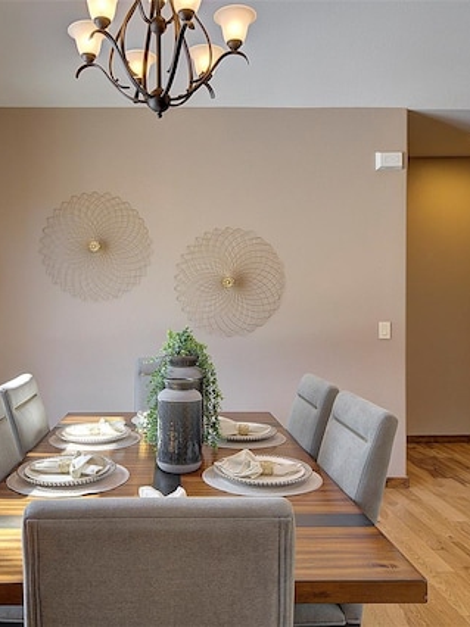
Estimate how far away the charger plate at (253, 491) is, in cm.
134.9
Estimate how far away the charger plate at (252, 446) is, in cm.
181.2
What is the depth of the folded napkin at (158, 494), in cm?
122.1
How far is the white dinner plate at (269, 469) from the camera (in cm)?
137.2
